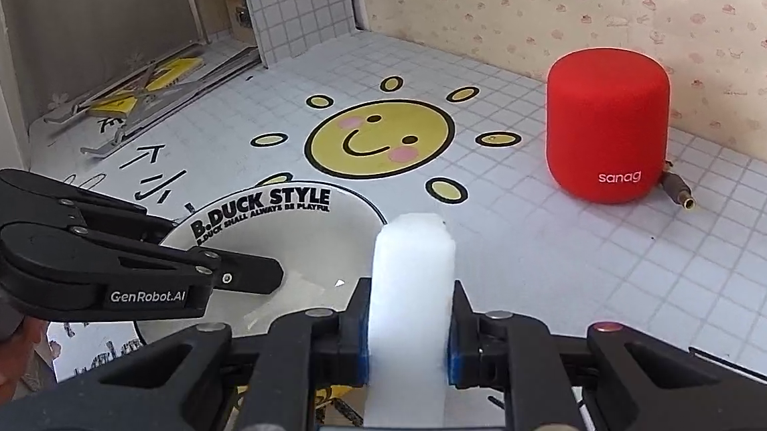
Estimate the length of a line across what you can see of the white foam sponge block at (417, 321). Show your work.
True size ≈ 1.7 cm
Endpoints: (369, 318), (449, 324)
Size in pixels = sqrt((449 - 369)^2 + (324 - 318)^2) = 80 px
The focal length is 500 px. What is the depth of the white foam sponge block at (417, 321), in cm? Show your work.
Depth = focal length * true size / size in pixels = 500 * 1.7 / 80 = 10.6 cm
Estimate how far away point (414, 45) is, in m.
0.563
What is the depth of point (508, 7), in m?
0.442
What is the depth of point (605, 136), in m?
0.269
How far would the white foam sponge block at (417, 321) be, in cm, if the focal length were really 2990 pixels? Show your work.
Depth = focal length * true size / size in pixels = 2990 * 1.7 / 80 = 63.5 cm
